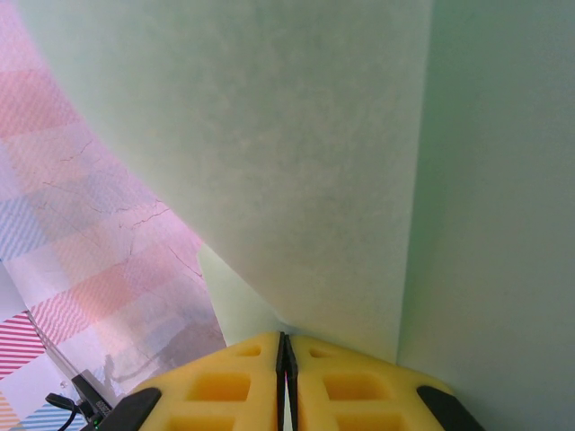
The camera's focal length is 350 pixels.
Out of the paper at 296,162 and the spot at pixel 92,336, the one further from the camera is the spot at pixel 92,336.
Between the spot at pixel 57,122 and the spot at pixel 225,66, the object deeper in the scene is the spot at pixel 57,122.
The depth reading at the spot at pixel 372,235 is 6.1 centimetres.
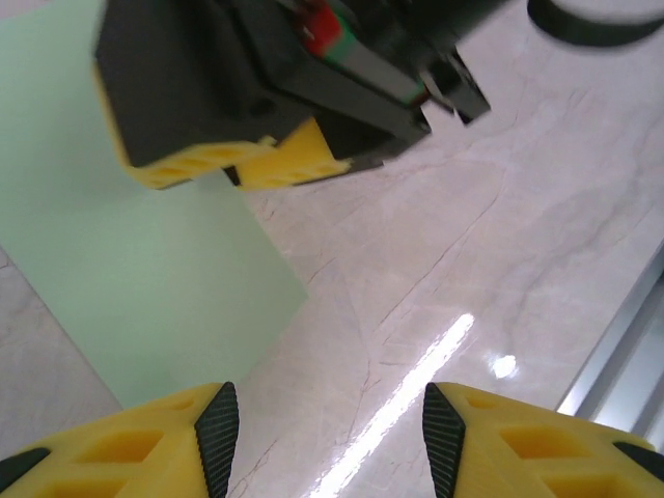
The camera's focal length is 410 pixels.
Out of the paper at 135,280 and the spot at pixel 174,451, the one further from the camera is the paper at 135,280.
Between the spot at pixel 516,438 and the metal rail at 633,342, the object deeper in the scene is the metal rail at 633,342.
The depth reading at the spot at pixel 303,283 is 19.0 centimetres.
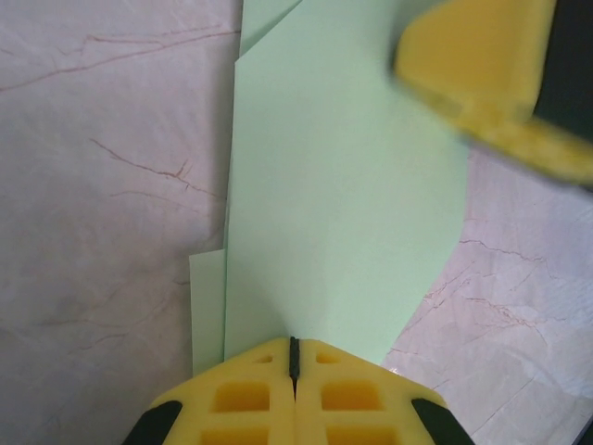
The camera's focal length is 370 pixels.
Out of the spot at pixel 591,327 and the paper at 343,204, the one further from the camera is the spot at pixel 591,327.
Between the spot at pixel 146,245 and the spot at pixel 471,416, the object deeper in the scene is the spot at pixel 471,416.
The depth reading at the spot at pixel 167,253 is 7.4 centimetres.
